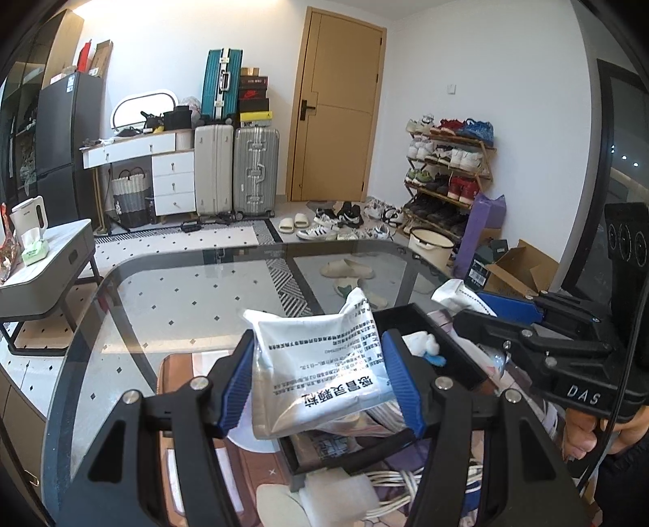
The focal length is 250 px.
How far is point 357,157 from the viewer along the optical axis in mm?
2492

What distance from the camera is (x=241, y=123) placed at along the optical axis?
1.607m

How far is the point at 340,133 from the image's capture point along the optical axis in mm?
2283

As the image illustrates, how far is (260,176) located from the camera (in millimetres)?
1765

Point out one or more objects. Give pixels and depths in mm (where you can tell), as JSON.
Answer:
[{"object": "silver-white sachet", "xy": [321, 365], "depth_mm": 113}, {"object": "glass table", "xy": [183, 304]}, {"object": "brown stool", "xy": [179, 373], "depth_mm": 219}, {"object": "shoe rack", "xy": [446, 178], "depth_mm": 1553}, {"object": "black tray", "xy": [410, 320], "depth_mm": 252}]

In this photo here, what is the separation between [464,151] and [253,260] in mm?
1480

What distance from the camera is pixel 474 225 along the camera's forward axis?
128.9 cm

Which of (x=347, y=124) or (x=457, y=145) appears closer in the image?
(x=457, y=145)

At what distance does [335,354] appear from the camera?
0.383ft

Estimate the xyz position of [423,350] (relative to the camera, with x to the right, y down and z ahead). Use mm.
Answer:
(91, 74, 205)

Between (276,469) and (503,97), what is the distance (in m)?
2.018

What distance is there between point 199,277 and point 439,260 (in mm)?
1035

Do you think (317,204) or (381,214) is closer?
(381,214)

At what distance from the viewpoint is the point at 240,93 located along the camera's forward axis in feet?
4.972

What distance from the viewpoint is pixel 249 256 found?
488 mm

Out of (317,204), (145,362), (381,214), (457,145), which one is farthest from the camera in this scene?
(317,204)

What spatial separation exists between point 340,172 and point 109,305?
99.88 inches

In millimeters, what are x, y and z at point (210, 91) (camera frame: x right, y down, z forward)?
(-814, -1293, 1327)
